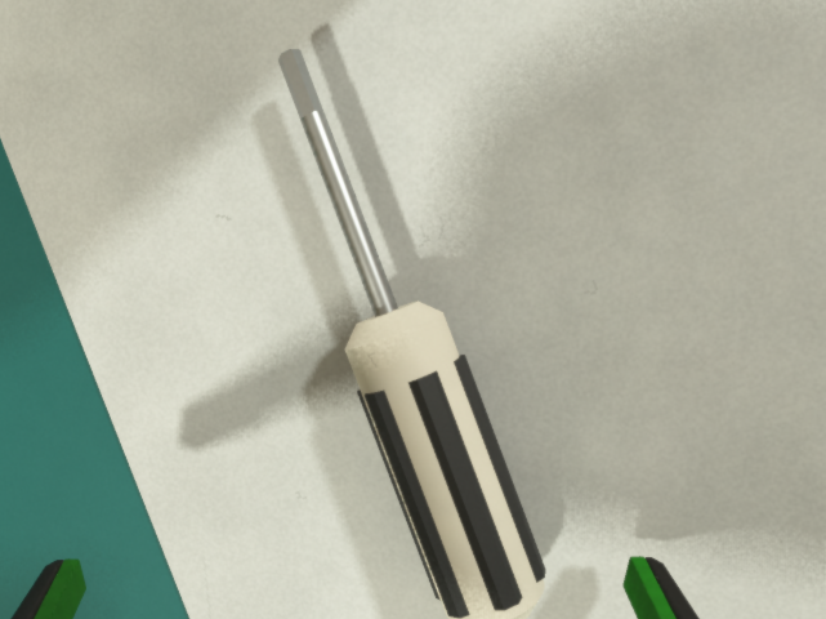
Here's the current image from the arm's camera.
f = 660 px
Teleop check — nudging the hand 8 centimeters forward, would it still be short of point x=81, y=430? No.
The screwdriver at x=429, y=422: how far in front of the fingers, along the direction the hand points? I'd say 0.6 centimeters.
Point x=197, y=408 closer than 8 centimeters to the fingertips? Yes.
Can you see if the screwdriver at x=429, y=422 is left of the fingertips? No.
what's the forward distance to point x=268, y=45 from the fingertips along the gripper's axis I'd say 4.7 centimeters.
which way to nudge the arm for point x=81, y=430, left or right Looks like left.
